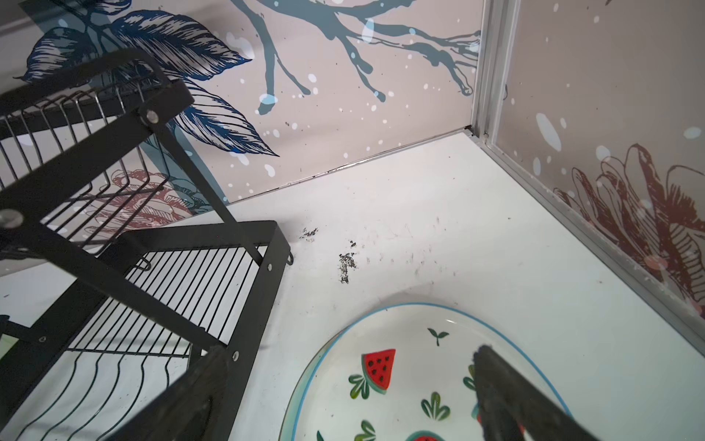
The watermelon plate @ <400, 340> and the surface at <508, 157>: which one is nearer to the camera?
It's the watermelon plate @ <400, 340>.

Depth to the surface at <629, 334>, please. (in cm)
Roughly 22.9 cm.

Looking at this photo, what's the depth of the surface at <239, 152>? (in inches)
Roughly 19.4 in from the viewpoint.

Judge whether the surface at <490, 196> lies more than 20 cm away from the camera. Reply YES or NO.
YES

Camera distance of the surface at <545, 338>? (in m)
Around 0.241 m.

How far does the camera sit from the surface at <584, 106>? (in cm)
31.4 cm or so.

